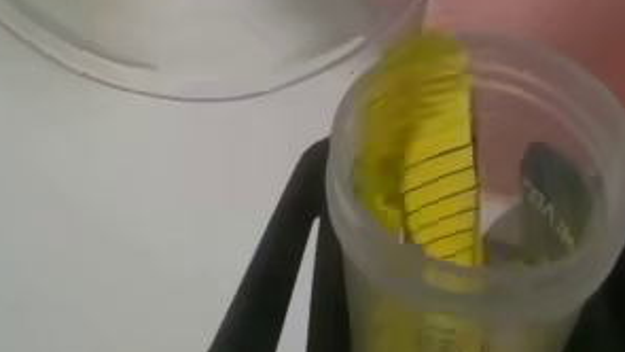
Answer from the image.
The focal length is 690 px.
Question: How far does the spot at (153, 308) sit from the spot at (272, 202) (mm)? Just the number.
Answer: 63

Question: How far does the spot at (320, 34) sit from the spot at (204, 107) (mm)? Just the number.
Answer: 46

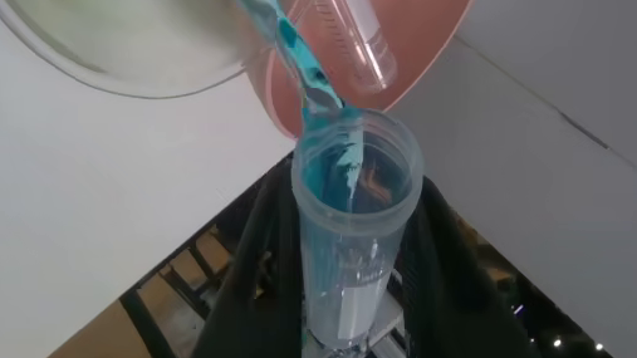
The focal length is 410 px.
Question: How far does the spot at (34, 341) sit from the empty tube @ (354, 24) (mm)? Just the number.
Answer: 352

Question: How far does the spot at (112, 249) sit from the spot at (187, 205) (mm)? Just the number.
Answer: 66

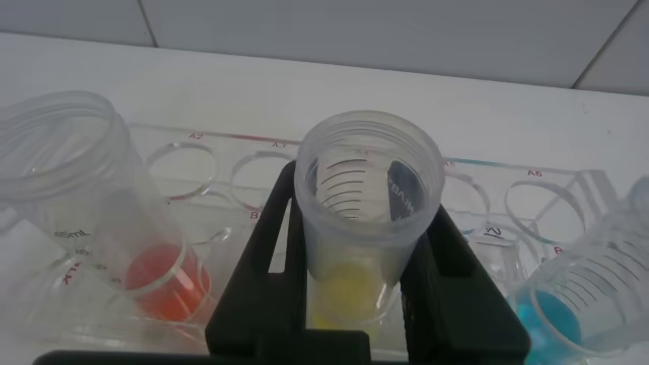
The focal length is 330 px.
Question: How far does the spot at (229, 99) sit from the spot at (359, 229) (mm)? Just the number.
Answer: 240

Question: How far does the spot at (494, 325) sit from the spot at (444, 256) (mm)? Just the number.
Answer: 22

